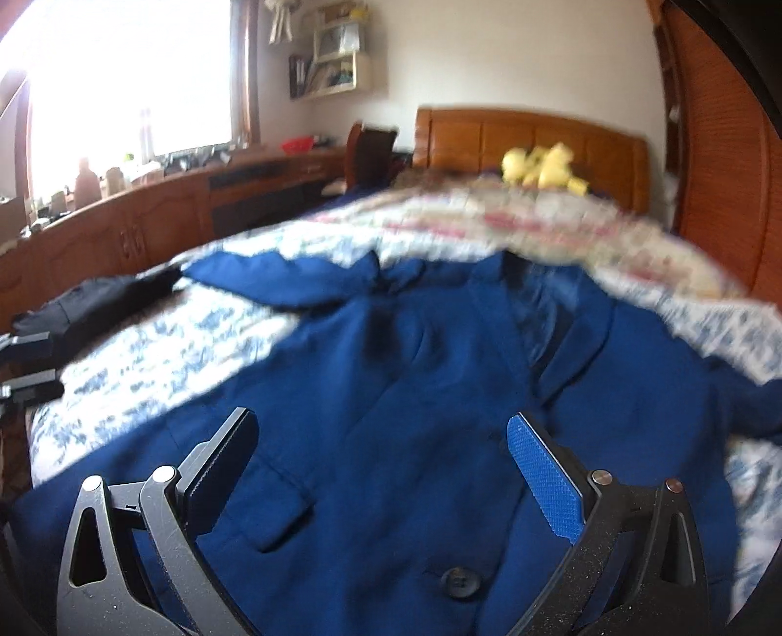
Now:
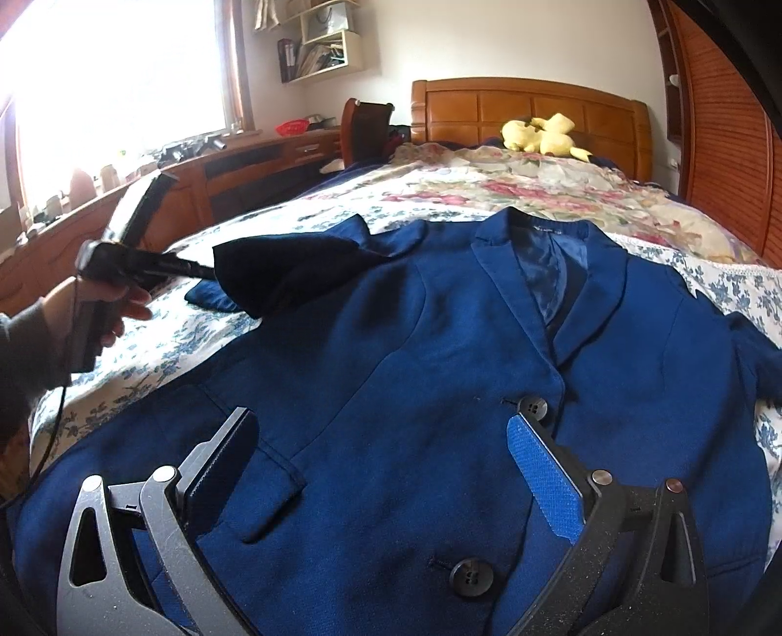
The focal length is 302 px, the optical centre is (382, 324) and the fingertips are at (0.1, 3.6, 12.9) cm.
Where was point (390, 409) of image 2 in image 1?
[391, 438]
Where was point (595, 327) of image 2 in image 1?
[578, 367]
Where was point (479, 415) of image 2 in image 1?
[469, 446]
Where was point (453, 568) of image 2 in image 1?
[443, 574]
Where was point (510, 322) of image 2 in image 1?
[500, 361]
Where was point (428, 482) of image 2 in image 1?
[423, 503]
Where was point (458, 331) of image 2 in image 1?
[453, 366]
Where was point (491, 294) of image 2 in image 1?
[484, 332]
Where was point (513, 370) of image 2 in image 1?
[502, 406]
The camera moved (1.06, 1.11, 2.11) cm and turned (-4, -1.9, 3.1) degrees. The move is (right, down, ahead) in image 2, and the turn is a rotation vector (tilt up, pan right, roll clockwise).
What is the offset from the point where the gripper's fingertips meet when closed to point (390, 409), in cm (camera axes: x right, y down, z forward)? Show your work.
Match in image 1: (391, 438)
Lens distortion: small
With the camera's turn undone = (391, 438) rotated by (4, 1.9, -3.1) degrees = (406, 414)
Shift in x = 406 - 390 = 16 px
Pixels from centre = 406 - 382 = 24 px
Depth = (focal length × move right - pixels from centre × move ahead) / shift = (302 × 1.06 - 24 × 2.11) / 16 = (320.12 - 50.64) / 16 = 269.48 / 16 = 16.8 cm
Right of the camera ≈ 0.5 cm
Down from the camera ≈ 4.9 cm
Offset = (right, down, depth) - fingertips = (0.5, 4.9, 16.8) - (0.1, 3.6, 12.9) = (0.4, 1.3, 3.9) cm
Between the fingers? no
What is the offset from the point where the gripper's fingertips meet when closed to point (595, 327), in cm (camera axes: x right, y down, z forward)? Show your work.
Match in image 1: (578, 367)
Lens distortion: too large to triangulate
Estimated depth ≈ 22.1 cm
Right of the camera ≈ 19.0 cm
Down from the camera ≈ 0.2 cm
Offset = (right, down, depth) - fingertips = (19.0, 0.2, 22.1) - (0.1, 3.6, 12.9) = (18.9, -3.4, 9.2) cm
Between the fingers? no
